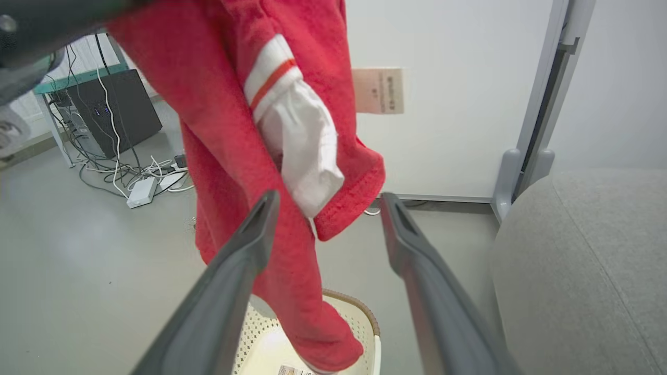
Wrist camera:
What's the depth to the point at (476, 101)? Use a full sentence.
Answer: The estimated depth of the point at (476, 101) from the camera is 62.0 cm.
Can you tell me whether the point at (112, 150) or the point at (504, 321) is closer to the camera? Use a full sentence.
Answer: Weighing the point at (112, 150) against the point at (504, 321) for camera distance, the nearer is the point at (504, 321).
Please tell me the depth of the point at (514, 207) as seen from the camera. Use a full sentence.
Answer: The camera sees the point at (514, 207) at a depth of 45.4 cm.
